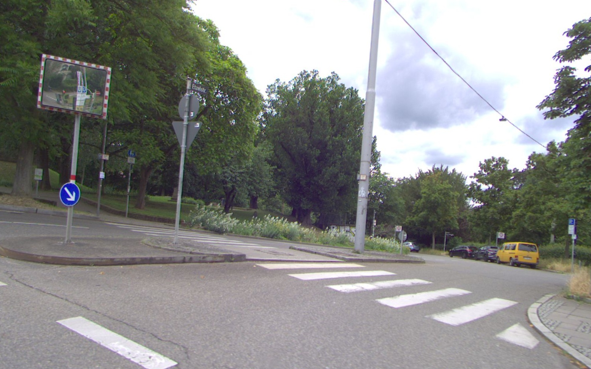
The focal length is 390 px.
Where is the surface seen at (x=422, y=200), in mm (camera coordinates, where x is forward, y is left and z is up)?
(53564, -17620, -2123)

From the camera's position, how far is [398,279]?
955cm

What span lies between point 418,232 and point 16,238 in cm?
6096

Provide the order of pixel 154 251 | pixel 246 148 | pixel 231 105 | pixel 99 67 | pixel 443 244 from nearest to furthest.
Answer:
pixel 99 67, pixel 154 251, pixel 231 105, pixel 246 148, pixel 443 244

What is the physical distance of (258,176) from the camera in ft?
98.7

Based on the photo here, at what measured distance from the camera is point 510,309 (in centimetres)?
754

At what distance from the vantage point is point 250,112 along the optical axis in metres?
21.5

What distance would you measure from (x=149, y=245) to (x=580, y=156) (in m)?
10.9

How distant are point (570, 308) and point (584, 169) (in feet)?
11.6

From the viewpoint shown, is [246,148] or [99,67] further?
[246,148]

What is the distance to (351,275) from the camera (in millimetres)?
9208

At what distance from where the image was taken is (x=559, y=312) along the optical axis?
7.39 m

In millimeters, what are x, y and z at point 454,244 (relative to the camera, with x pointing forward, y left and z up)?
(56084, -23256, -8465)

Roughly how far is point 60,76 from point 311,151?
26.5m

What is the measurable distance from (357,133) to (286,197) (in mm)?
8741

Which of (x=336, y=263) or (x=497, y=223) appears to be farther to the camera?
(x=497, y=223)

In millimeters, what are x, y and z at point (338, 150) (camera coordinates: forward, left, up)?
(33526, -3703, 2783)

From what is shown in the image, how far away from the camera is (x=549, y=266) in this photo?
28663 mm

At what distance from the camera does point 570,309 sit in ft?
25.5

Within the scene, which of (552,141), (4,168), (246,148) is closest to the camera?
(246,148)

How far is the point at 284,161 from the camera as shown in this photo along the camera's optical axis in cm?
4025

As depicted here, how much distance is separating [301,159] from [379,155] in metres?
9.37
